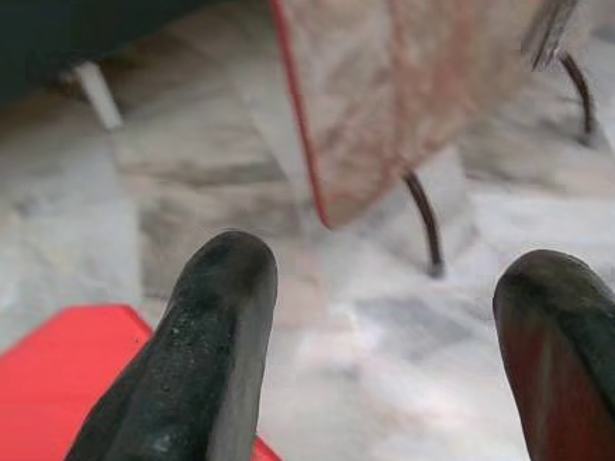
Point 382,430 lies at roughly 33.6 inches from the camera.
Measured from the camera, point 456,265 sits behind point 473,419 by 6.9 inches.
The direct distance between point 201,213 and point 473,419 works out to 25.8 inches.
Taking depth into account, point 382,430 and point 470,327 are 9.0 inches apart.
